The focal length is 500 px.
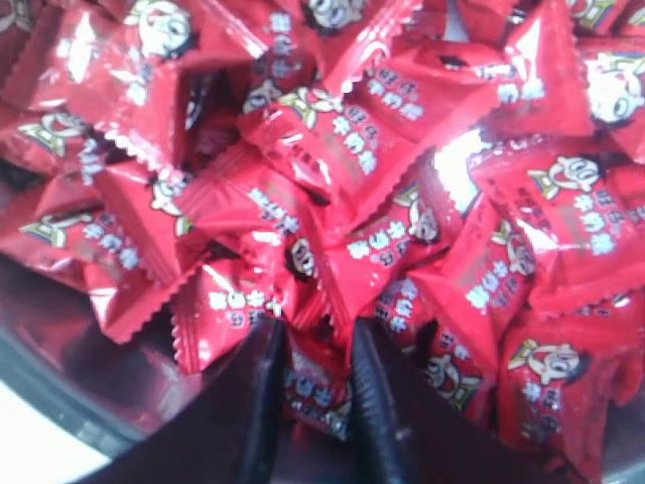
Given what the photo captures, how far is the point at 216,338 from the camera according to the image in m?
0.12

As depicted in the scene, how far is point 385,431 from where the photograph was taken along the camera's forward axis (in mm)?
87

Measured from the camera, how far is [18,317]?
0.11m

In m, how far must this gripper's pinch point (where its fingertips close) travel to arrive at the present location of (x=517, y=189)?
0.06

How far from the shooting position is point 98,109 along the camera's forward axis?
0.11 m

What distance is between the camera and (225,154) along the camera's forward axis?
0.384ft

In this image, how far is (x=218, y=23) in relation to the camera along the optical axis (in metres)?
0.10

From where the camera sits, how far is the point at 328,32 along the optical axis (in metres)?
0.10

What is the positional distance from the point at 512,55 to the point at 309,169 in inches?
1.94

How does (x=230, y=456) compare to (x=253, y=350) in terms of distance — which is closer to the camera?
(x=230, y=456)

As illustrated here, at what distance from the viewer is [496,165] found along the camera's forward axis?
0.13 meters

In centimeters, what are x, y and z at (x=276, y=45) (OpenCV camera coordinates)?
(-1.0, -3.8, 10.7)

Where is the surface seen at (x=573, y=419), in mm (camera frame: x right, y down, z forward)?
(55, 43, 108)

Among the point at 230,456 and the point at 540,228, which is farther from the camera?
the point at 540,228

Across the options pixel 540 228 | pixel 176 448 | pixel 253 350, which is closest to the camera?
pixel 176 448

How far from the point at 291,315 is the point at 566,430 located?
2.53 inches

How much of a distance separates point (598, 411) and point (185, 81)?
0.11m

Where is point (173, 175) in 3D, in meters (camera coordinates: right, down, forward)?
(-0.033, -0.010, 0.111)

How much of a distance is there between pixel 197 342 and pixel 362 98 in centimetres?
7.2

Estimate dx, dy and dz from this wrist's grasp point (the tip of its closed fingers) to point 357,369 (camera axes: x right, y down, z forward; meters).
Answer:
(0.008, 0.000, -0.012)

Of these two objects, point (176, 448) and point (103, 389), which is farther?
point (103, 389)

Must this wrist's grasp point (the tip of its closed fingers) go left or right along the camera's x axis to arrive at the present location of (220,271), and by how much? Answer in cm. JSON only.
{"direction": "left", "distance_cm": 2.4}

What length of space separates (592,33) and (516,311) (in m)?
0.07

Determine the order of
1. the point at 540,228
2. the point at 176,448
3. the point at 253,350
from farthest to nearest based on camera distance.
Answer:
the point at 540,228 → the point at 253,350 → the point at 176,448

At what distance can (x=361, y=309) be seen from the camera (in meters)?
0.12

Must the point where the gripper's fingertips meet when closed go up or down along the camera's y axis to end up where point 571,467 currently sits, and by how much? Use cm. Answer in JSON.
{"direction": "down", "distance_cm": 2.0}

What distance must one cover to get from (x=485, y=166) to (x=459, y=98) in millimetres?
26
